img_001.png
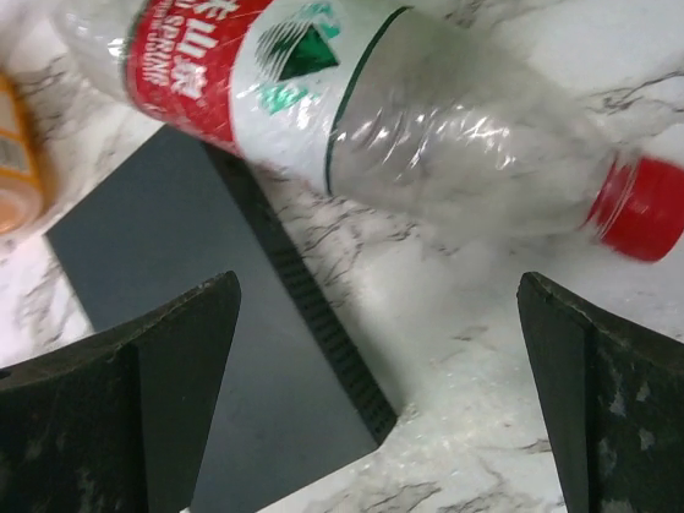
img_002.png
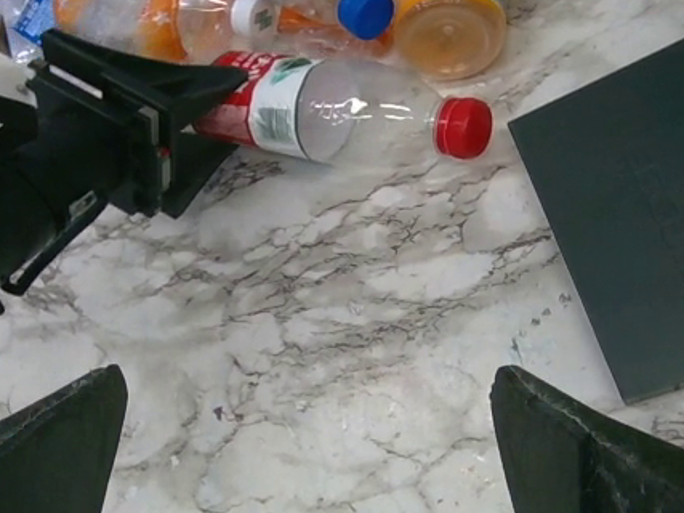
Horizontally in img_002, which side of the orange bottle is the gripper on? left
